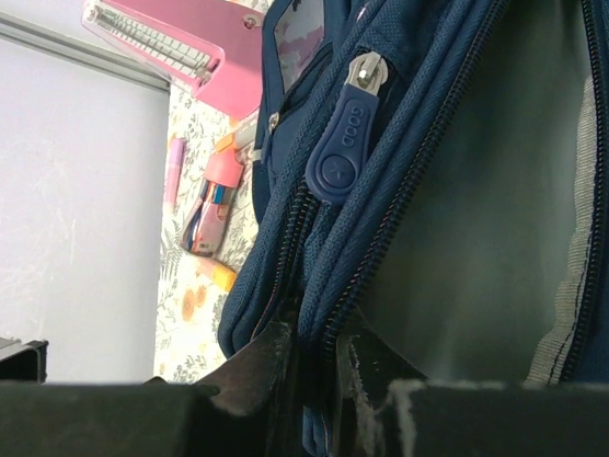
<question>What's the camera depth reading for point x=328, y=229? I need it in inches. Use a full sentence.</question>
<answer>Along the camera's viewing axis, point x=328, y=229 is 4.9 inches out.</answer>
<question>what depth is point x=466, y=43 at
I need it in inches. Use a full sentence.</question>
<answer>The distance from the camera to point x=466, y=43 is 4.7 inches.</answer>
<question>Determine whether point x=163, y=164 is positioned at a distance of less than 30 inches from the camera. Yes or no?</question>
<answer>no</answer>
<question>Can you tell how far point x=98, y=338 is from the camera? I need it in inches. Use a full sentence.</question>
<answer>Point x=98, y=338 appears at a camera distance of 30.2 inches.</answer>
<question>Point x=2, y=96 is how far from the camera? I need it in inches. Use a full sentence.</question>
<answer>The scene depth at point x=2, y=96 is 30.3 inches.</answer>
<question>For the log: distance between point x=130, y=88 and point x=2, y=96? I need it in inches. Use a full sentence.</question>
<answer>The Euclidean distance from point x=130, y=88 to point x=2, y=96 measures 8.4 inches.</answer>
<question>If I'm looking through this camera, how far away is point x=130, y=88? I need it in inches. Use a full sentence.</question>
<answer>From the viewpoint of this photo, point x=130, y=88 is 35.8 inches away.</answer>
